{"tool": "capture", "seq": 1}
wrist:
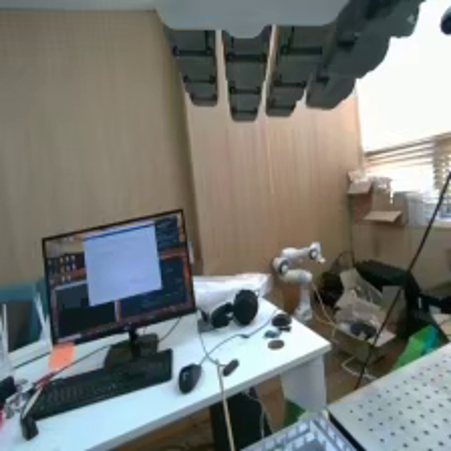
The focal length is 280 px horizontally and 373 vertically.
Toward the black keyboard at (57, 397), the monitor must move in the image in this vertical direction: down.
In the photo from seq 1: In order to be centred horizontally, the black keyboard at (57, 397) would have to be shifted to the right.
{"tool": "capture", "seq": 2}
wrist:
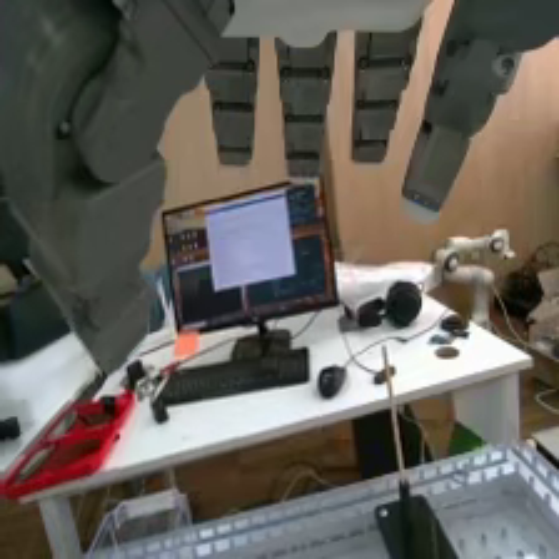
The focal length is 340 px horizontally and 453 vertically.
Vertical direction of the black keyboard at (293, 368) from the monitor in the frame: down
